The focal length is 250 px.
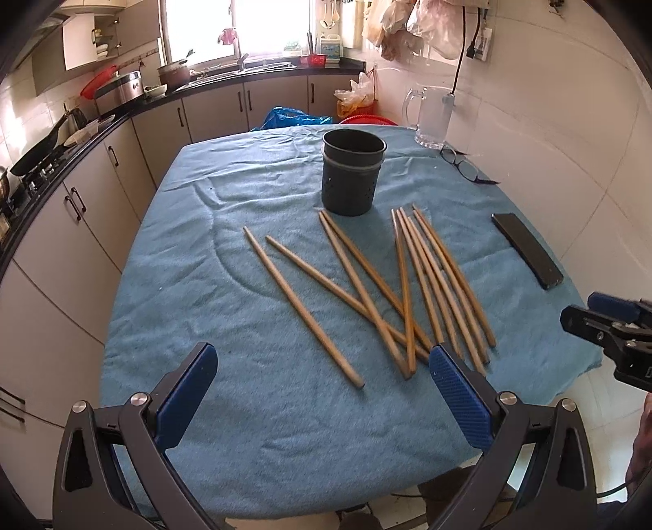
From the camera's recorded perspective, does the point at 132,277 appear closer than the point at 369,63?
Yes

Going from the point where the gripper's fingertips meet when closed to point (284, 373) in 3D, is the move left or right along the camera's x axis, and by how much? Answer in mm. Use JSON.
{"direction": "left", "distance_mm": 35}

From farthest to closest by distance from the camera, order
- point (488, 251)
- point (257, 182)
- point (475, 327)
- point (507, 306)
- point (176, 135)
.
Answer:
1. point (176, 135)
2. point (257, 182)
3. point (488, 251)
4. point (507, 306)
5. point (475, 327)

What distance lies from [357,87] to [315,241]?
115.1 cm

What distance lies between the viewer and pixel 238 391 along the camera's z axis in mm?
192

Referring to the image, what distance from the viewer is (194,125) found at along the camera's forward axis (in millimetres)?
1152

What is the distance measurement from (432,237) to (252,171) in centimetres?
32.3

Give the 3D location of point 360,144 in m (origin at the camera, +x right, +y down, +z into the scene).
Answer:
(0.051, -0.178, 0.316)

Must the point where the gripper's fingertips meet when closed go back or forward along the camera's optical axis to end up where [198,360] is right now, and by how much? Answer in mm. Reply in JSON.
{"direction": "back", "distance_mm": 40}

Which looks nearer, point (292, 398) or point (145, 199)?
point (292, 398)

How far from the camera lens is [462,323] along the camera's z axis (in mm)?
230

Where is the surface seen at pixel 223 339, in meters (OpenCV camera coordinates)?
(-0.097, 0.065, 0.223)

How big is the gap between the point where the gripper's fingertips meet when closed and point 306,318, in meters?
0.11

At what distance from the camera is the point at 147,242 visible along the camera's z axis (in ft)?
0.99

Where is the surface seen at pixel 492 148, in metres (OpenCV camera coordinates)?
(0.480, -0.353, 0.535)

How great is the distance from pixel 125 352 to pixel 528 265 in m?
0.55

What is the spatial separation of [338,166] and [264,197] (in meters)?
0.14

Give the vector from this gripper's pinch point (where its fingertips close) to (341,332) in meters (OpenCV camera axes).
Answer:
(0.016, 0.023, 0.103)

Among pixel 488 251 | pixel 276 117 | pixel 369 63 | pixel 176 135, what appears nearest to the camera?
pixel 488 251

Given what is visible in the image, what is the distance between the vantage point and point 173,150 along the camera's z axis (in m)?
1.23

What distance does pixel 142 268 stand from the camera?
10.66 inches

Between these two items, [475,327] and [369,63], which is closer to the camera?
[475,327]

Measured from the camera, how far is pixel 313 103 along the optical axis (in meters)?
1.25

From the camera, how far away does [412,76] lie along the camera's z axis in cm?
75.2

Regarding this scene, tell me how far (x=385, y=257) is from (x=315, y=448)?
0.22 metres

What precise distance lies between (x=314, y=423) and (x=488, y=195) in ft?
1.63

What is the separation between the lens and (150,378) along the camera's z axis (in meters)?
0.19
